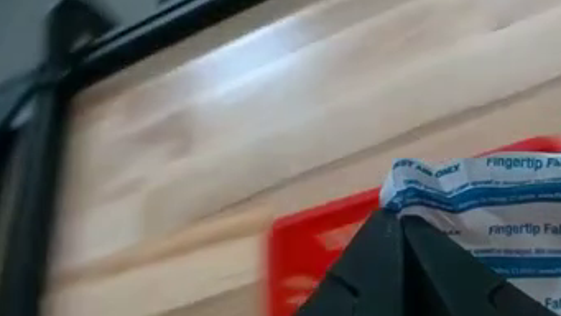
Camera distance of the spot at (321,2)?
Approx. 32.9 cm.

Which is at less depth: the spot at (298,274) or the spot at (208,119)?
The spot at (298,274).

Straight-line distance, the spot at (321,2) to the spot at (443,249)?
Approx. 26.8 cm.

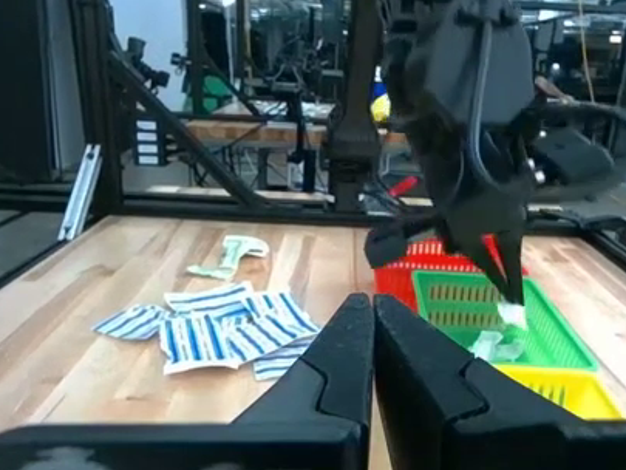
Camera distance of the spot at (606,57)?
Approx. 391.3 cm.

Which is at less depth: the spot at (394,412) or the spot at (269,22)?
The spot at (394,412).

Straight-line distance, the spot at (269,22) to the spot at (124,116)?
Approx. 308.9 cm.

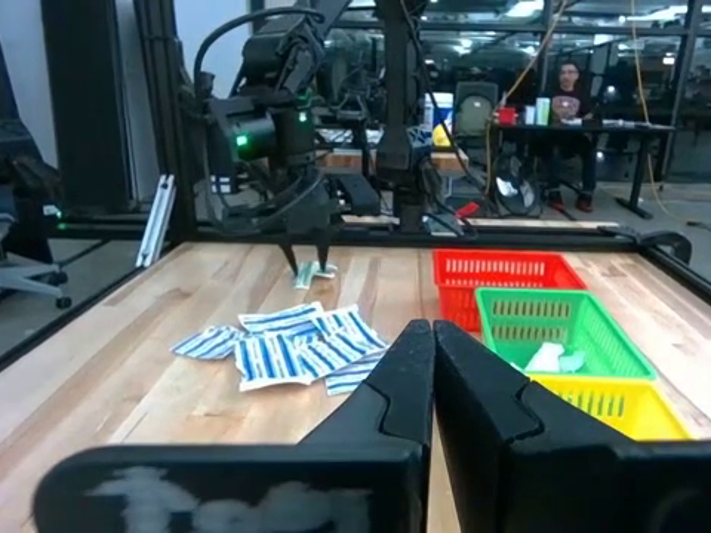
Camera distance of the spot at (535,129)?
Approx. 360.1 cm.

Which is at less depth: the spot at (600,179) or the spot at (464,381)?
The spot at (464,381).

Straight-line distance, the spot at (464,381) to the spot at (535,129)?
Approx. 392.8 cm.

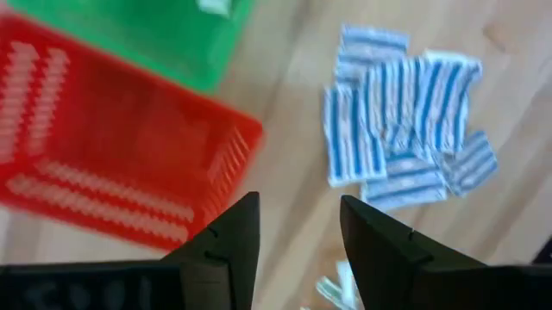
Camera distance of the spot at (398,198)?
Approx. 27.3 cm.

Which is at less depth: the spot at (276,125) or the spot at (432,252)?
The spot at (432,252).

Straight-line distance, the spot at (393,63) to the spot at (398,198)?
Approx. 12.8 cm.

